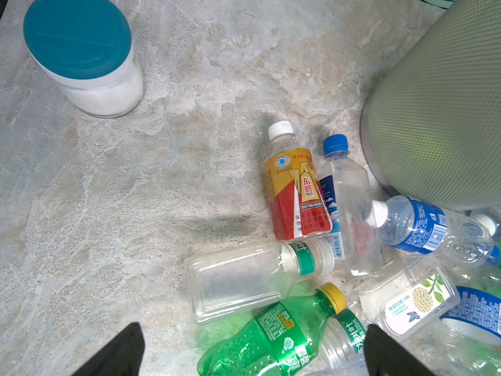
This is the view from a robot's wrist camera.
1. The yellow cap located at 334,295 sits toward which compass direction, east or west, if this photo was taken with the camera level and looking north?
East.
2. If this photo were printed on thin paper and viewed from the back against a light, which side would the yellow cap located at 334,295 be on, left or right?
Left.
